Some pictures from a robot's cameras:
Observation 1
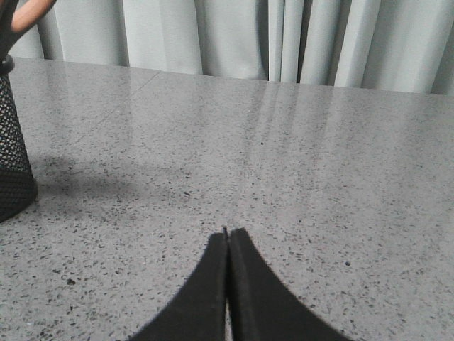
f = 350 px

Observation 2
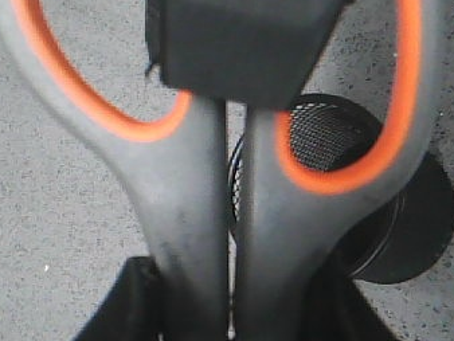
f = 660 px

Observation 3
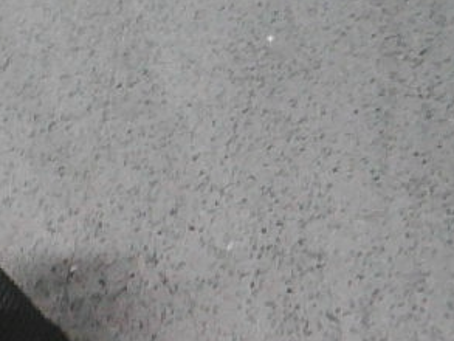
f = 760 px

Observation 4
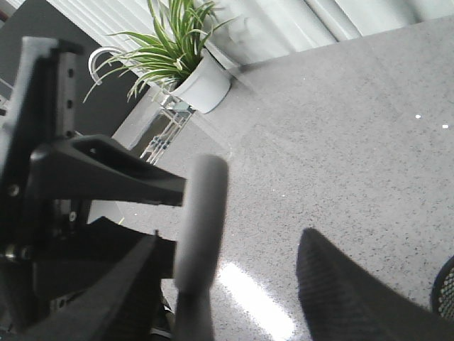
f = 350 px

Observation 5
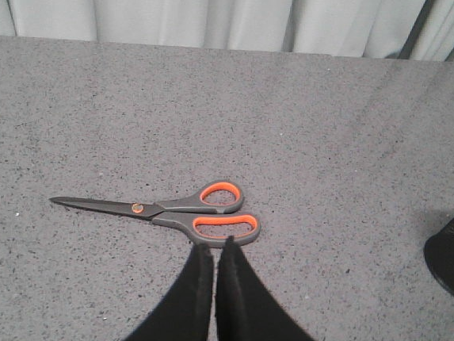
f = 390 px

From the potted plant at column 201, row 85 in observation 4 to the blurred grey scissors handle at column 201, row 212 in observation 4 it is 102.2cm.
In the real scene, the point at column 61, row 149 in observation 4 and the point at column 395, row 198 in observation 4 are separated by 37.7cm, point to point.
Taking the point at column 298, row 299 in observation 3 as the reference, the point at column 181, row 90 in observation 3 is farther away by 9.1cm.
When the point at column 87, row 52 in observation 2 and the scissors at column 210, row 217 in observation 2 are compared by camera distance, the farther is the point at column 87, row 52 in observation 2.
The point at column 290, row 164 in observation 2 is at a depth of 11.0cm.
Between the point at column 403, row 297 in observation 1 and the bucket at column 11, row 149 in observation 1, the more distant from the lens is the bucket at column 11, row 149 in observation 1.
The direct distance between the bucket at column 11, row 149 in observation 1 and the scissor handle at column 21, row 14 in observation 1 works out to 8.5cm.
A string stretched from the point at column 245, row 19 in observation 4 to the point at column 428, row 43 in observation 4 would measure 50.5cm.
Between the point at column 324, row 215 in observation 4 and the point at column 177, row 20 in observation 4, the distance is 77.2cm.
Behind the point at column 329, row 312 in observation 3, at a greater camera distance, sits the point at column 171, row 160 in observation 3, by 6.9cm.
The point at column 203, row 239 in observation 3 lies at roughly 34.8cm from the camera.
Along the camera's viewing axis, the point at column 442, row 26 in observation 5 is 69.3cm out.
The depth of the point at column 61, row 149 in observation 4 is 14.9cm.
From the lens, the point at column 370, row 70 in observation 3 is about 38.7cm away.
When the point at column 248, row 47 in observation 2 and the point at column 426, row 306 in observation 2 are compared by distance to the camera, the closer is the point at column 248, row 47 in observation 2.
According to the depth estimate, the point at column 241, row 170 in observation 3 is 36.8cm from the camera.
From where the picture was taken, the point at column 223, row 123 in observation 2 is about 11.2cm away.
